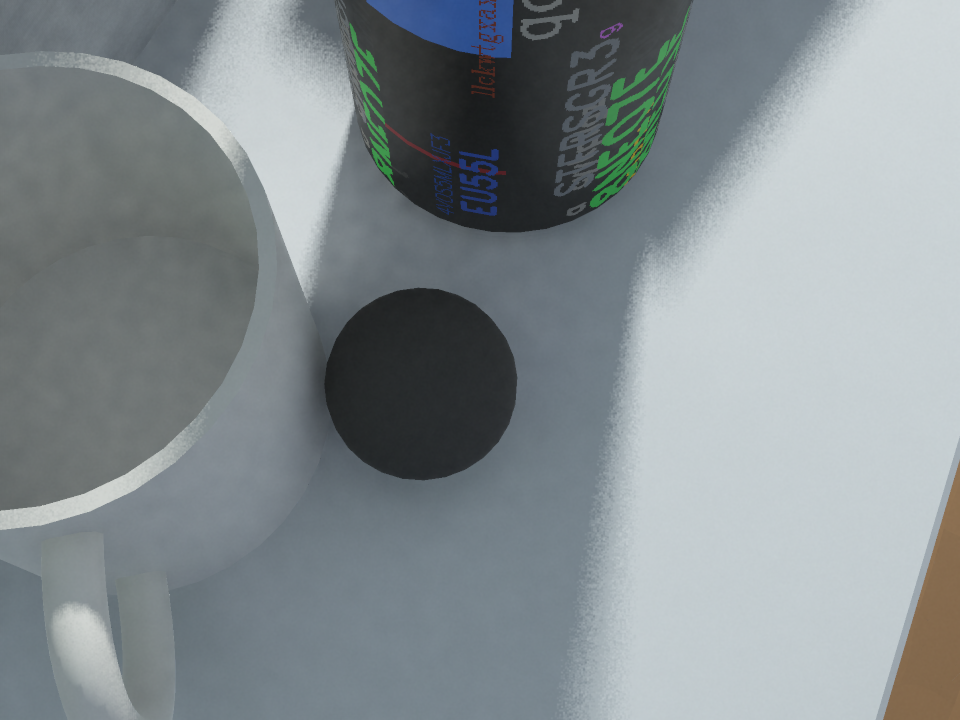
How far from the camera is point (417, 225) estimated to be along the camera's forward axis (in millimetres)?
284

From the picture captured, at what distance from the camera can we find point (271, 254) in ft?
0.655

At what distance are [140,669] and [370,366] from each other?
0.234 feet

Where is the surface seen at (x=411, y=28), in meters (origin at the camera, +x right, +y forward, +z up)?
(-0.012, 0.209, 0.057)

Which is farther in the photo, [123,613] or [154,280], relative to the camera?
[154,280]

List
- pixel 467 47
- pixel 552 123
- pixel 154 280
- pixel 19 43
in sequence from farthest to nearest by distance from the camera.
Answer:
1. pixel 154 280
2. pixel 19 43
3. pixel 552 123
4. pixel 467 47

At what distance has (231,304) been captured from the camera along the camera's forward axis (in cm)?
27.3

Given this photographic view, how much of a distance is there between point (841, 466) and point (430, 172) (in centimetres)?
11.0

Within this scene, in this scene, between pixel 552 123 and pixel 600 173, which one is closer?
pixel 552 123

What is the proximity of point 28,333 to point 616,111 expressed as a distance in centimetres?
13.9

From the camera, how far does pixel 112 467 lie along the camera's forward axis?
0.261 m

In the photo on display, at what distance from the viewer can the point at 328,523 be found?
0.858 feet

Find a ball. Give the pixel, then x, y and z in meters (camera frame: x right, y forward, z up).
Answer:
[421,384], at (-0.011, 0.231, -0.005)

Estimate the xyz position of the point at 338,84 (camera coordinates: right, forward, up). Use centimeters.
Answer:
(-3.5, 29.6, 6.8)

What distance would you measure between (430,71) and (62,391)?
113 millimetres

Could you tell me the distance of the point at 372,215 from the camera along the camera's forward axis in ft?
0.935

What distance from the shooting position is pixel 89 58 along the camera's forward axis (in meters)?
0.211

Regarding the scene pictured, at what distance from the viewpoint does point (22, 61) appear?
0.211 m
